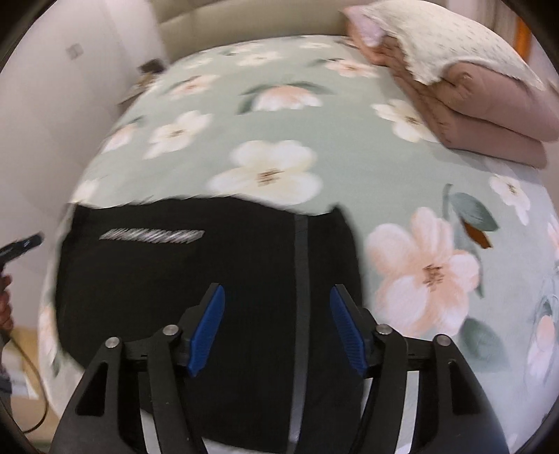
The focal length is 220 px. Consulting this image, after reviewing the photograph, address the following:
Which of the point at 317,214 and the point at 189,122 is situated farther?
the point at 189,122

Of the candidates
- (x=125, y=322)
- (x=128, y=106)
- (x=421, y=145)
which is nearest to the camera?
(x=125, y=322)

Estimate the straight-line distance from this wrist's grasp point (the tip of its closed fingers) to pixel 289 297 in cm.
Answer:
15.0

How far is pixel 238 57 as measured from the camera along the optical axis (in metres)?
0.793

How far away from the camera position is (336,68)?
0.597 m

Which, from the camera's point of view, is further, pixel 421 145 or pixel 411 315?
pixel 421 145

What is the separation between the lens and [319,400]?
0.655 feet

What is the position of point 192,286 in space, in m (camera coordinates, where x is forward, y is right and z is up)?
(0.288, -0.126, -0.080)

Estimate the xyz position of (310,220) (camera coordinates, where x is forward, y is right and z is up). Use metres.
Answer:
(0.328, 0.049, 0.016)

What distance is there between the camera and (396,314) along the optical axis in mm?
252

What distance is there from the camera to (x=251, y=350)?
24.1 cm

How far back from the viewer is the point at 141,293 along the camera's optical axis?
28.7 cm

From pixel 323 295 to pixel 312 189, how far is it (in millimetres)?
183

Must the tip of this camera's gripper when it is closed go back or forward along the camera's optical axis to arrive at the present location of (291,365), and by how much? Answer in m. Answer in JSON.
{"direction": "forward", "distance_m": 0.098}

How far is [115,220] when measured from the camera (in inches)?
14.73

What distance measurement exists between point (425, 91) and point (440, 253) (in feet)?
1.496

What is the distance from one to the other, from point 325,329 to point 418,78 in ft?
1.983

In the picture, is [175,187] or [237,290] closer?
[237,290]

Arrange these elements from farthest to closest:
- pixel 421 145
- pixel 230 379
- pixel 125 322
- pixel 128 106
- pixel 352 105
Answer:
pixel 128 106
pixel 352 105
pixel 421 145
pixel 125 322
pixel 230 379

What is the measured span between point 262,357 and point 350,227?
0.227 metres

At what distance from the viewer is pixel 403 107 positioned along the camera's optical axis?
451mm

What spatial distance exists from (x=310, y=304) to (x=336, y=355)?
0.077 metres

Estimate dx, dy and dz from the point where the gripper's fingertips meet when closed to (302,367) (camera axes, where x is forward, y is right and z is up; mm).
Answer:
(96, 28, -131)

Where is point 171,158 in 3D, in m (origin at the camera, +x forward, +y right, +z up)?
(0.471, -0.271, 0.184)

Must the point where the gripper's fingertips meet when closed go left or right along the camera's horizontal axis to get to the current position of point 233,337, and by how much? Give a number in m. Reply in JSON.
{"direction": "left", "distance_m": 0.060}

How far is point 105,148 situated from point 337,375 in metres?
1.030

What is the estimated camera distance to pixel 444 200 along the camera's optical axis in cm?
31.4
